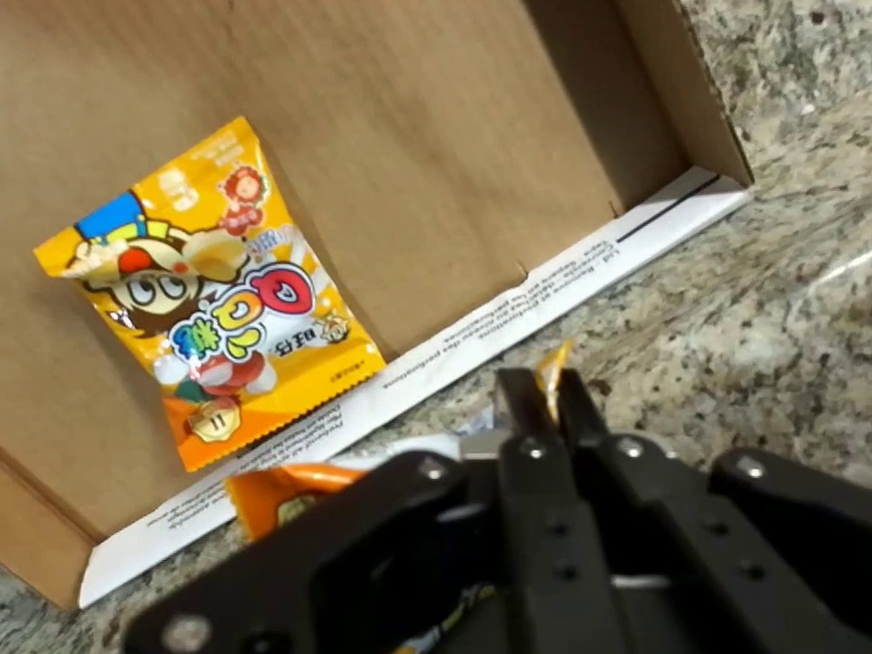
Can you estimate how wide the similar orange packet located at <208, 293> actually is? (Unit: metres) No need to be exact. 0.08 meters
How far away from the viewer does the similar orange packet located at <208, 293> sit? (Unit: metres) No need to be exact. 0.29 meters
